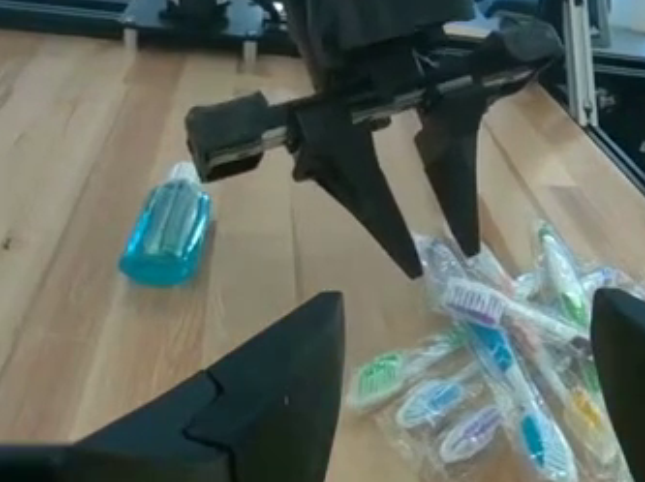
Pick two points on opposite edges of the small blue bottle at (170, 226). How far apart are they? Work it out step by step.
Real size ≈ 3.9 cm
Opposite edges: (140, 214), (206, 242)
Apparent size = √((206 − 140)² + (242 − 214)²) = 72 px
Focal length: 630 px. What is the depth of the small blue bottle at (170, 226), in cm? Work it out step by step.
Depth = focal length × real size ÷ apparent size = 630 × 3.9 ÷ 72 = 34.1 cm
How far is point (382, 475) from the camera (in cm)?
24.3
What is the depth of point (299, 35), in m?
0.291
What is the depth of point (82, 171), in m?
0.387
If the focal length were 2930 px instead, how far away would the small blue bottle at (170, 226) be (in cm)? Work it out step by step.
Depth = focal length × real size ÷ apparent size = 2930 × 3.9 ÷ 72 = 158.7 cm
